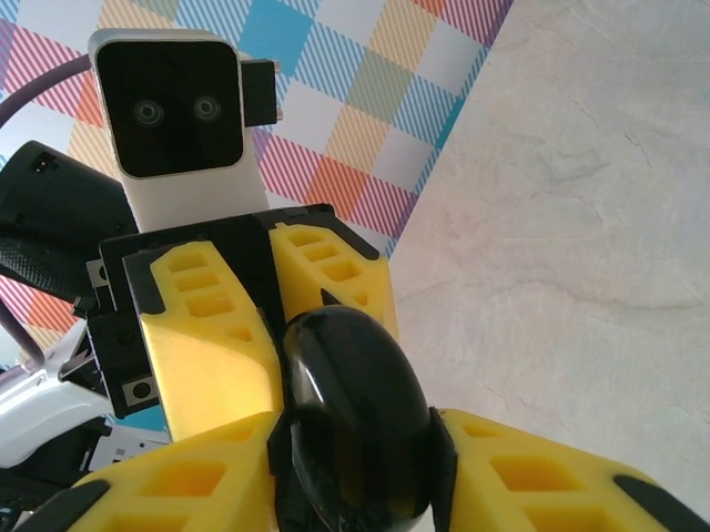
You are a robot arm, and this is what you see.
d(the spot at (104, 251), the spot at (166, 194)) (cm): 2.7
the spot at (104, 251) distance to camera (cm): 14.2
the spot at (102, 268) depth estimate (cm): 15.1
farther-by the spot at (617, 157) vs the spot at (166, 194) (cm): 23.0
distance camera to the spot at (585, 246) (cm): 38.3
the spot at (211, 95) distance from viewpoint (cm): 13.9
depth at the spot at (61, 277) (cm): 23.2
